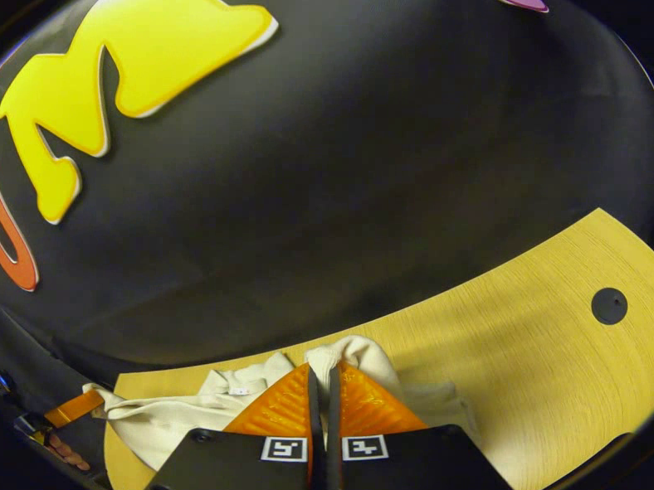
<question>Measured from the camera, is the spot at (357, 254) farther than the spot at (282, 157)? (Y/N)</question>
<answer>Y</answer>
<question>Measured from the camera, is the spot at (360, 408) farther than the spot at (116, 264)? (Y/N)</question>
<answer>N</answer>
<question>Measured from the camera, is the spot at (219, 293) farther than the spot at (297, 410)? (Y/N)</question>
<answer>Y</answer>
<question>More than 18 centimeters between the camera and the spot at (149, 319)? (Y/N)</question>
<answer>Y</answer>
